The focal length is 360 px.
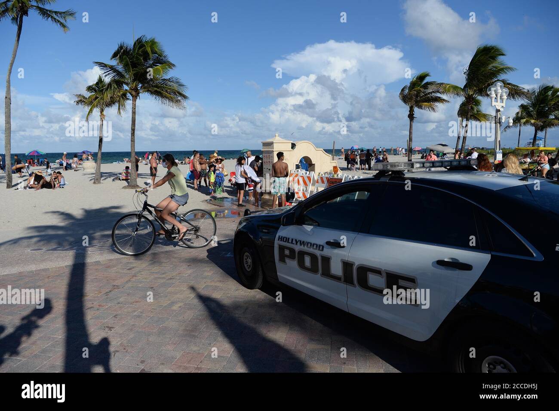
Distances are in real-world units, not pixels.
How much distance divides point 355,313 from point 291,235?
3.64 feet

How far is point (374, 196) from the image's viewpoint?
10.8 feet

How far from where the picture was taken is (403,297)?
2.77 m

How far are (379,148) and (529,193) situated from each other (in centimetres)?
6644

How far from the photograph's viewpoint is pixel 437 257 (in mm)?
2570

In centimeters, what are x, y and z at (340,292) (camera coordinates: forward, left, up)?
(335, -57, -82)

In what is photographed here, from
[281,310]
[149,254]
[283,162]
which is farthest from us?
[283,162]

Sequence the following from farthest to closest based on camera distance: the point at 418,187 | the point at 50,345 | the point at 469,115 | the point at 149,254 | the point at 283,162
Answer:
1. the point at 469,115
2. the point at 283,162
3. the point at 149,254
4. the point at 50,345
5. the point at 418,187

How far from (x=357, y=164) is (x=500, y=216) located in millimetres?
35672

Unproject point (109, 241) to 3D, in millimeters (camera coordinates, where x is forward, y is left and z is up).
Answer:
(7719, 3672, -784)

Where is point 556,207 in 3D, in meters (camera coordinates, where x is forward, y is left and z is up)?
(2.47, -1.92, -0.01)

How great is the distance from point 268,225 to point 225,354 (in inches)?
63.2

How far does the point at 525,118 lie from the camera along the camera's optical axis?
1666 inches

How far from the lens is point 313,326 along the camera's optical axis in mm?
3877

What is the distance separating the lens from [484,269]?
7.57 feet

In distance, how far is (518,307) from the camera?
2109mm

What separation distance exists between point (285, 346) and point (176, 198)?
12.8 feet

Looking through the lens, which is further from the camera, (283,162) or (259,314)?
(283,162)

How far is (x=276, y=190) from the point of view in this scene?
1131cm

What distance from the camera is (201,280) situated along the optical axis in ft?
17.5

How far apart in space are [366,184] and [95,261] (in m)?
5.25

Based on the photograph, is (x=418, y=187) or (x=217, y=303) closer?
(x=418, y=187)

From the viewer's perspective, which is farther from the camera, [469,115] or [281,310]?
[469,115]
